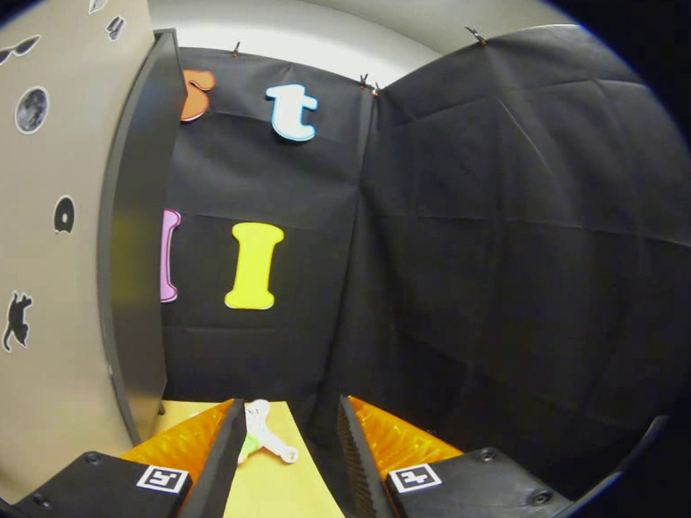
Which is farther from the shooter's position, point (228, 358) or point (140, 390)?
point (228, 358)

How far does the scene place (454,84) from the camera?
670mm

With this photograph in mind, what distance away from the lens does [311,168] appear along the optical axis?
37.12 inches

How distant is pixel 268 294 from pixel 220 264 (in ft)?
0.67

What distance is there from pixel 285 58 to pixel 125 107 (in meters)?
0.90

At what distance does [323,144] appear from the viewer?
95.5 centimetres

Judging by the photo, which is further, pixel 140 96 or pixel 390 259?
pixel 390 259

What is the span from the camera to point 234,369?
88.6 centimetres

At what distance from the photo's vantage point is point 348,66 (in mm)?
1002

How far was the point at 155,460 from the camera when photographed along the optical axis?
0.06 m

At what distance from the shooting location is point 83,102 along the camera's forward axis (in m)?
0.15

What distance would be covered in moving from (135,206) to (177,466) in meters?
0.43

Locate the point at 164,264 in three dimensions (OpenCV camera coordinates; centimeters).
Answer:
(-52.3, 1.3, 70.7)

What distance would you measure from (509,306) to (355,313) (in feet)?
1.87

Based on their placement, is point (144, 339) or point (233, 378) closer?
point (144, 339)

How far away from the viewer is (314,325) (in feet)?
3.38

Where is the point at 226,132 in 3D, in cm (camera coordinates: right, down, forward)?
(-35.6, -46.8, 77.0)

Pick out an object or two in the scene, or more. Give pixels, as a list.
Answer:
- yellow desk (281, 516)
- cabinet door (12, 284)
